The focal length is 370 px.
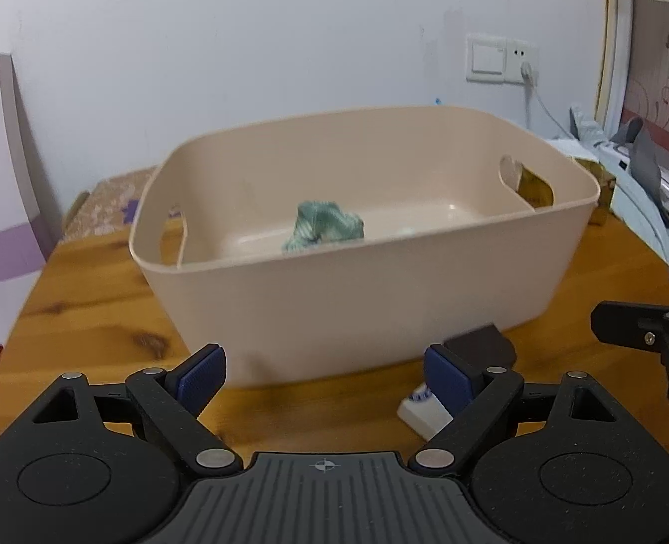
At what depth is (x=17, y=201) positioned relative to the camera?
1.428 feet

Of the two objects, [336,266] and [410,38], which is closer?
[336,266]

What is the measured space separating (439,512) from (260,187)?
33.2 cm

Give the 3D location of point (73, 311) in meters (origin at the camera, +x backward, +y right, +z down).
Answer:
(-0.307, -0.263, 0.042)

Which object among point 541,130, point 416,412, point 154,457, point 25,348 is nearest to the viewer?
point 154,457

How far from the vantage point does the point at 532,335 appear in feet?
0.859

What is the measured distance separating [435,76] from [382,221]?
377 millimetres

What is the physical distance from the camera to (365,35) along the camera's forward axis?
512 mm

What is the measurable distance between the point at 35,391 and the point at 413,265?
32.0 cm

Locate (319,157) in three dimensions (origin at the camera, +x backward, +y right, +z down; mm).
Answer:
(-343, -14, -108)

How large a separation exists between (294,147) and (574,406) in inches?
12.20

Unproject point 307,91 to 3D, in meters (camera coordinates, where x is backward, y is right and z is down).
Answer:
(-0.555, -0.042, -0.294)

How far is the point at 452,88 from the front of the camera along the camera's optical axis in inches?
23.50

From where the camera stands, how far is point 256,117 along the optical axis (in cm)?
56.5

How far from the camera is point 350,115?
32.4 centimetres

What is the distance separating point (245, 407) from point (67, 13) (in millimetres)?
623

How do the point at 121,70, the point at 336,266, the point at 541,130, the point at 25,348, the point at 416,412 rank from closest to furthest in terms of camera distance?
1. the point at 336,266
2. the point at 416,412
3. the point at 25,348
4. the point at 121,70
5. the point at 541,130

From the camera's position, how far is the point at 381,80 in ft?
1.862

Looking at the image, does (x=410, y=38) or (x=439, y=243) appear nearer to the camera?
(x=439, y=243)

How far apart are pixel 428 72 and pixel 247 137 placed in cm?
42.2

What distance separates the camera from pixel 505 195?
321 millimetres

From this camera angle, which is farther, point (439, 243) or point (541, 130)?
point (541, 130)

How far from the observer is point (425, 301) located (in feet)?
0.655
